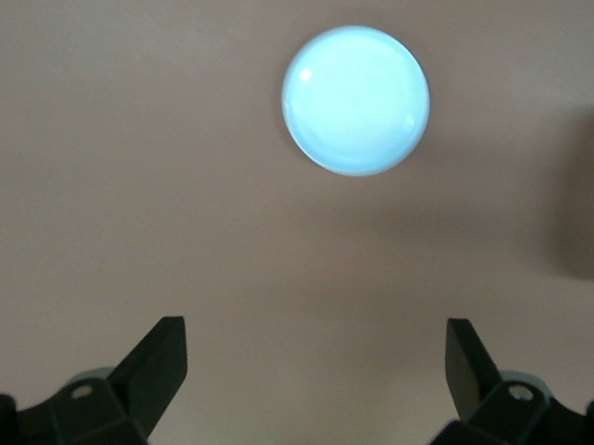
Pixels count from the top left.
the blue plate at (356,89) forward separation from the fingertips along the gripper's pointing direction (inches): 16.8
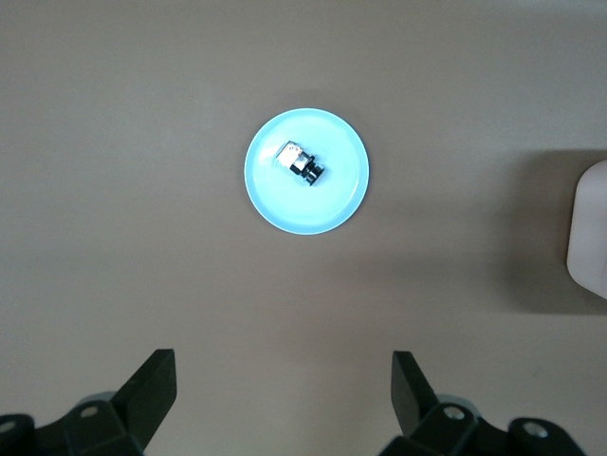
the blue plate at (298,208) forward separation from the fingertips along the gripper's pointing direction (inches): 16.3
